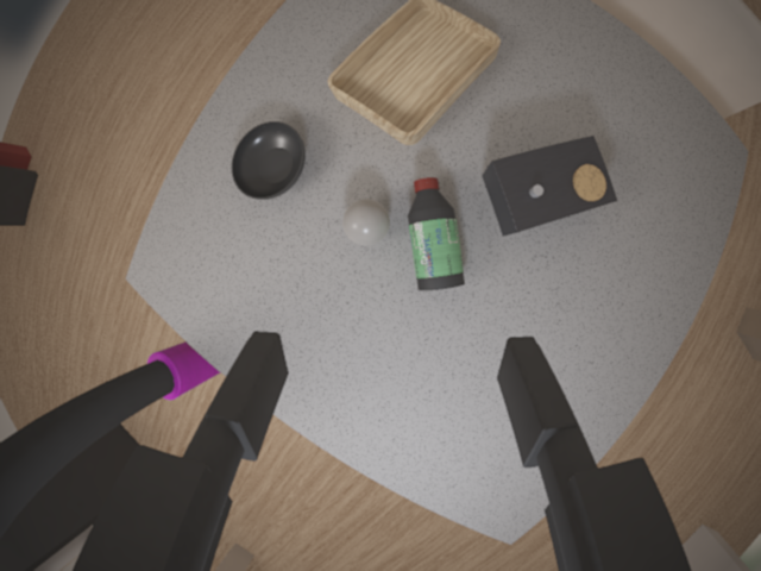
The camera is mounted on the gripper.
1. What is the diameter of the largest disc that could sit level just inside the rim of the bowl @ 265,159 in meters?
roughly 0.11 m
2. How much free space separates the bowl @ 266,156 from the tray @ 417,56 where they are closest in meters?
roughly 0.07 m
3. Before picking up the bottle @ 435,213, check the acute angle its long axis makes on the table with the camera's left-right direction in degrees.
roughly 82 degrees
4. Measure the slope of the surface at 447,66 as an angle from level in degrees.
roughly 0 degrees
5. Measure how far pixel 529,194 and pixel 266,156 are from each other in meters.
roughly 0.35 m
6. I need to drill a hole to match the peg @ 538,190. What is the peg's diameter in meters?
roughly 0.01 m
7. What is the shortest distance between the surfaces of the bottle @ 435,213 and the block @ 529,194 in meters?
roughly 0.05 m
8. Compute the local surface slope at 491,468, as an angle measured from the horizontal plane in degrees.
roughly 0 degrees
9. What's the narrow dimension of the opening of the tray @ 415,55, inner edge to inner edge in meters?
roughly 0.14 m
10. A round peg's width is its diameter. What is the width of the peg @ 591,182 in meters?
roughly 0.04 m
